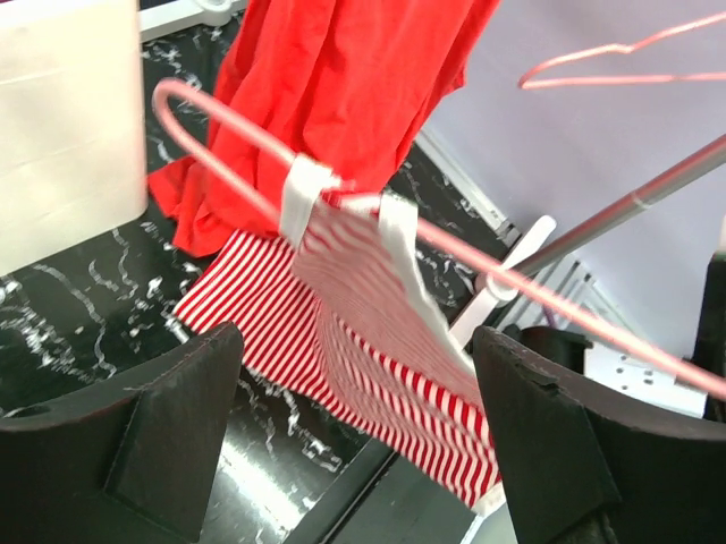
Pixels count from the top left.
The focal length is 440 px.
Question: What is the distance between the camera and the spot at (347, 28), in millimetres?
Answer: The depth at the spot at (347, 28) is 381 mm.

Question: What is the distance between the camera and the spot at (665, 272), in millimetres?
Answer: The depth at the spot at (665, 272) is 691 mm.

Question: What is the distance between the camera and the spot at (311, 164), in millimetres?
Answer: The depth at the spot at (311, 164) is 153 mm.

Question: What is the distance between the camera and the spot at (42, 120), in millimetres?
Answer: The depth at the spot at (42, 120) is 303 mm.

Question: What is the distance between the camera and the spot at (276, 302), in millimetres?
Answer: The depth at the spot at (276, 302) is 500 mm.

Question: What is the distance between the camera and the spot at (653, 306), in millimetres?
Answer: The depth at the spot at (653, 306) is 733 mm.

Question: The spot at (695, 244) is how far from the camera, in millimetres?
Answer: The distance from the camera to the spot at (695, 244) comes out to 639 mm.

